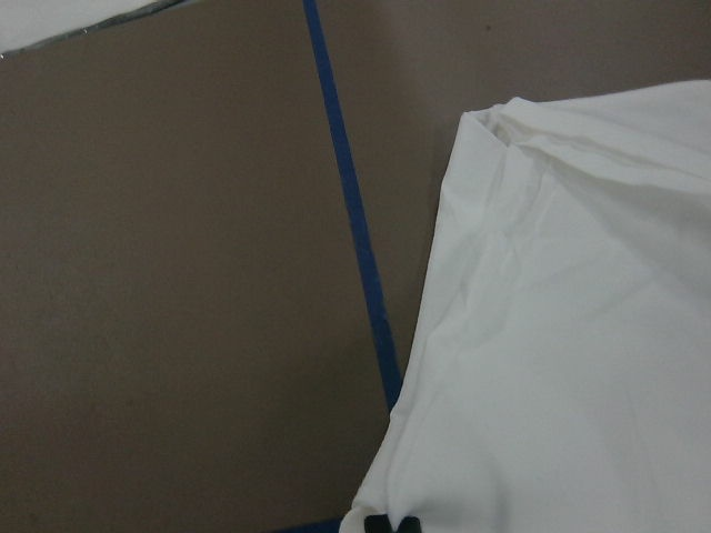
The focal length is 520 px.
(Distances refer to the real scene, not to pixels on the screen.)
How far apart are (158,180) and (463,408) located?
253mm

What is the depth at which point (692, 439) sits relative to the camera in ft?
0.756

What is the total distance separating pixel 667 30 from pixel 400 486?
1.114 ft

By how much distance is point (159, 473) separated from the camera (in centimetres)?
26.6

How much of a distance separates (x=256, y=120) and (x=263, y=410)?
0.670ft

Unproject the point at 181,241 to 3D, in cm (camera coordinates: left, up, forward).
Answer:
(11.1, 1.8, 33.0)

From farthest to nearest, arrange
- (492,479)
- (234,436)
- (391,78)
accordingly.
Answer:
(391,78)
(234,436)
(492,479)

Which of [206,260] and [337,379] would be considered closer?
[337,379]

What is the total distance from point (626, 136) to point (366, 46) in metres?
0.190

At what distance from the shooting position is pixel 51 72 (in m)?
0.426

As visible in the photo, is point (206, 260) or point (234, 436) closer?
point (234, 436)

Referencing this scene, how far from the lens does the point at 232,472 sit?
10.24 inches

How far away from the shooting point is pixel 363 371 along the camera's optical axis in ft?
0.893

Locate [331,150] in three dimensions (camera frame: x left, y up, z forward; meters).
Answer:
(0.016, 0.079, 0.343)

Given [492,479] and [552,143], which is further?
[552,143]

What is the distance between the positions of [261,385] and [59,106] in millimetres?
294

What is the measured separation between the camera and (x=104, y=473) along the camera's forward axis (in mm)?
271

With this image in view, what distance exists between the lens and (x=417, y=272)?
0.293 metres

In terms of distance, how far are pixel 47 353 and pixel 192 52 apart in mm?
250

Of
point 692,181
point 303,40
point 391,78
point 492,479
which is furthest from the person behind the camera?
point 303,40

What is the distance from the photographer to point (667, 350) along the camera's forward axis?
24.9 centimetres

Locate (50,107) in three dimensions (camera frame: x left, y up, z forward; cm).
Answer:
(24.2, 12.9, 40.8)

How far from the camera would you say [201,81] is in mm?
393
